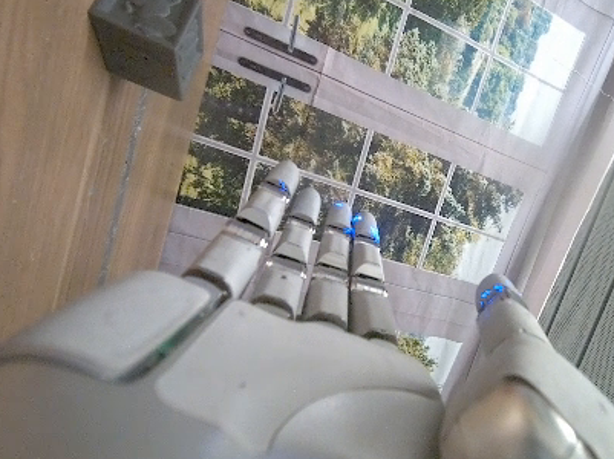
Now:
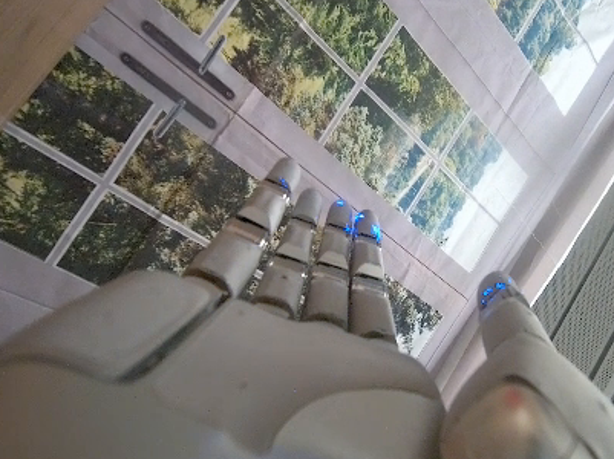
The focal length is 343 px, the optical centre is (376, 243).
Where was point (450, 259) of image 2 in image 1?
[521, 139]
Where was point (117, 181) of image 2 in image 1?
[260, 152]
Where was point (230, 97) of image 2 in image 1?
[314, 62]
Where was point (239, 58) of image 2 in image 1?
[312, 28]
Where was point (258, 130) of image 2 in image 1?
[339, 81]
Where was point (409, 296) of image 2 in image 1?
[490, 182]
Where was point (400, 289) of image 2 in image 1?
[480, 178]
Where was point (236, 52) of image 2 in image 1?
[309, 24]
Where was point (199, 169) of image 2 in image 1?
[308, 126]
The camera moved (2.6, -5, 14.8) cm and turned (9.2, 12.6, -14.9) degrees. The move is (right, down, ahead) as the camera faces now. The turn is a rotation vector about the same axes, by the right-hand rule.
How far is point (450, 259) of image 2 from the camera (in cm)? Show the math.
Same point in image 1: (521, 139)
Lens distortion: small, but non-square pixels can throw off triangulation
Depth ≈ 70.1 cm
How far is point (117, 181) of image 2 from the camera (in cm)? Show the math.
Same point in image 1: (260, 152)
Lens distortion: small, but non-square pixels can throw off triangulation
Depth ≈ 45.3 cm
